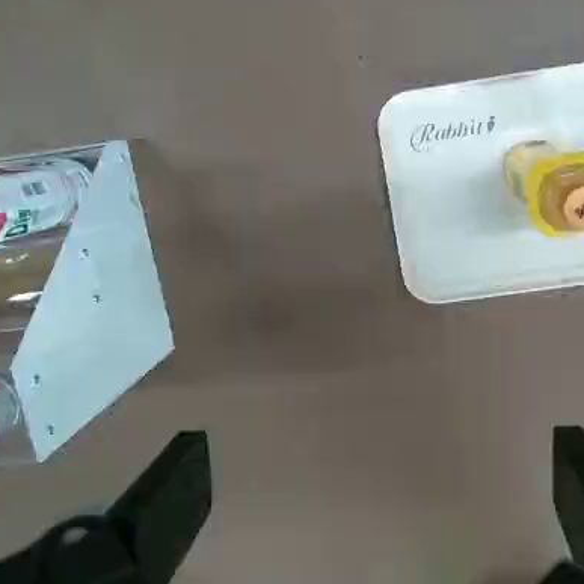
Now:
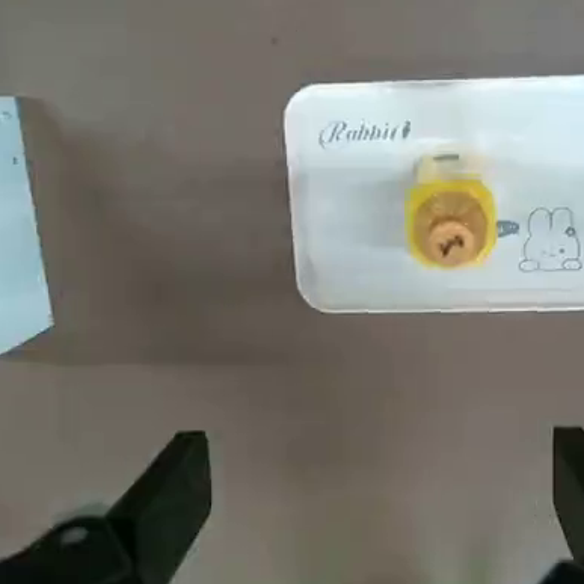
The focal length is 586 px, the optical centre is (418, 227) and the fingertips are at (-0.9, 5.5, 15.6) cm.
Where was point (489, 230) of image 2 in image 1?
out of view
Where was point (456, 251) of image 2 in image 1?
out of view
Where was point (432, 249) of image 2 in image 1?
[567, 215]
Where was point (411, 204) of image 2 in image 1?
[534, 178]
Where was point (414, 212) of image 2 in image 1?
[538, 184]
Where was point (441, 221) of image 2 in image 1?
[572, 187]
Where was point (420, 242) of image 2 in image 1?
[546, 213]
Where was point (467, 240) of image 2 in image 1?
out of view
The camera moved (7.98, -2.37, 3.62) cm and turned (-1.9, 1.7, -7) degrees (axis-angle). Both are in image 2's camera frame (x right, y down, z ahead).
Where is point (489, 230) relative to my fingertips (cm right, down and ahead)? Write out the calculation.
Same point in image 1: out of view, so can't triangulate
Depth ≈ 38.2 cm
Right of the camera = (x - centre x) × depth / focal length = (489 - 418) × 38.2 / 586 = 4.6 cm
Down from the camera = (y - centre y) × depth / focal length = (230 - 227) × 38.2 / 586 = 0.2 cm
From the fingertips = (right, down, depth) - fingertips = (4.6, 0.2, 38.2) - (-0.9, 5.5, 15.6) = (5.5, -5.3, 22.6) cm
Would the fingertips close on that exact spot? no
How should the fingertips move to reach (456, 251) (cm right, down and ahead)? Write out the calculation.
Same point in image 1: out of view, so can't triangulate
Depth ≈ 34.6 cm
Right of the camera = (x - centre x) × depth / focal length = (456 - 418) × 34.6 / 586 = 2.2 cm
Down from the camera = (y - centre y) × depth / focal length = (251 - 227) × 34.6 / 586 = 1.4 cm
From the fingertips = (right, down, depth) - fingertips = (2.2, 1.4, 34.6) - (-0.9, 5.5, 15.6) = (3.1, -4.1, 19.0) cm
Would the fingertips close on that exact spot? no
